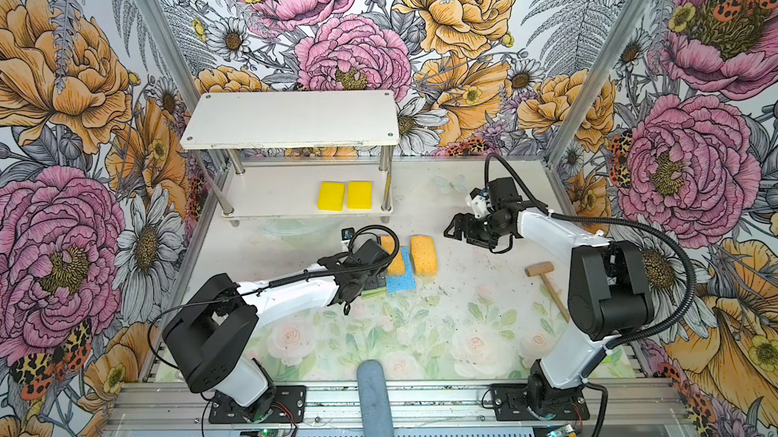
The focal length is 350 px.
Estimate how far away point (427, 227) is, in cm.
108.4
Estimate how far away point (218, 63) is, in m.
1.011
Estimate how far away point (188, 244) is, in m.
1.072
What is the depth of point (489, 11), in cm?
90.6
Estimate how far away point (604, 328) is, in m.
0.487
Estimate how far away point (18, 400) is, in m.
0.552
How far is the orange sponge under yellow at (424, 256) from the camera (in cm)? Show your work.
Physical span ≈ 12.6 cm
Edge pixels: (421, 234), (426, 277)
Apparent span = √((426 - 421)² + (277 - 234)²) = 43 px
Depth = focal length × physical span / apparent span = 350 × 12.6 / 43 = 102.6 cm
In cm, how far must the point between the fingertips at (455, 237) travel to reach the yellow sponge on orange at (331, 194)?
38.2
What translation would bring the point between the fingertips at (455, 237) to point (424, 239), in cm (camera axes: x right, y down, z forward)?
-8.0, 1.1, 4.1
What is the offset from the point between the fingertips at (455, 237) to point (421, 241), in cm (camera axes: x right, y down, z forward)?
-9.0, 1.8, 3.5
